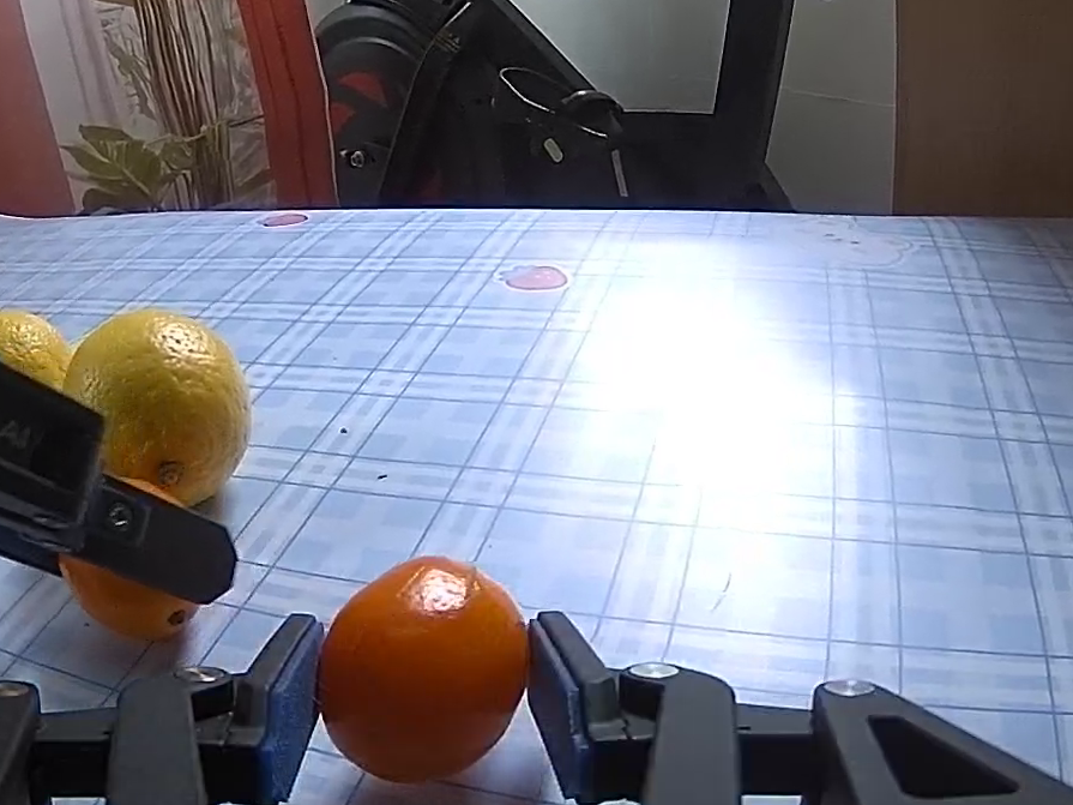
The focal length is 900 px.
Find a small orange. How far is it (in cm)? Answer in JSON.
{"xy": [422, 662], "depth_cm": 13.1}
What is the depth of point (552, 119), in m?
0.817
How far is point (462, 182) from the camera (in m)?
1.203
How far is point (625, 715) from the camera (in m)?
0.103
